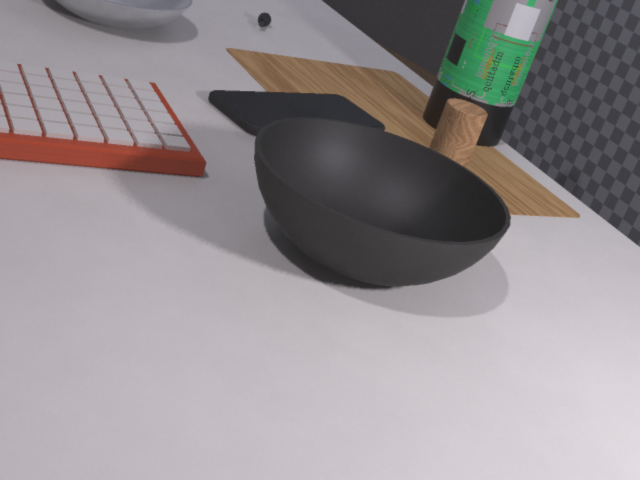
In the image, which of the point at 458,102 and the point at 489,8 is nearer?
the point at 458,102

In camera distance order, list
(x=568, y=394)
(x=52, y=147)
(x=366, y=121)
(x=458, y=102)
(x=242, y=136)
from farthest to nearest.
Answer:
(x=366, y=121)
(x=242, y=136)
(x=458, y=102)
(x=52, y=147)
(x=568, y=394)

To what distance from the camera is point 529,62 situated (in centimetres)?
82.6

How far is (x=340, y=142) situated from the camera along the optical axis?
2.051ft

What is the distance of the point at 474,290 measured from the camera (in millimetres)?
586

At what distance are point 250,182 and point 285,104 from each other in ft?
0.504

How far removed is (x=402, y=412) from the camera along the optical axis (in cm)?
44.7

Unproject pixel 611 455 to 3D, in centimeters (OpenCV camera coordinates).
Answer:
(14.6, 10.8, 46.8)

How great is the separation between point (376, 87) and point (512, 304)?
38.6cm

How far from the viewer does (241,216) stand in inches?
22.86

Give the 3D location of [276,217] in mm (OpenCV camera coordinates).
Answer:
(-25, -13, 531)

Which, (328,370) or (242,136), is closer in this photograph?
(328,370)

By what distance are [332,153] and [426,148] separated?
6.3 centimetres

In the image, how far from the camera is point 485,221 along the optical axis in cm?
58.3

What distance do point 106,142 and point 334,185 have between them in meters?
0.150

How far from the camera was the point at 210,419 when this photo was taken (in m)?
0.401

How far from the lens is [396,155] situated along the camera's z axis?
2.072 ft

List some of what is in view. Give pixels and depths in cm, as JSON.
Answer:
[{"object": "bowl", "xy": [377, 197], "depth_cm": 62.8}]
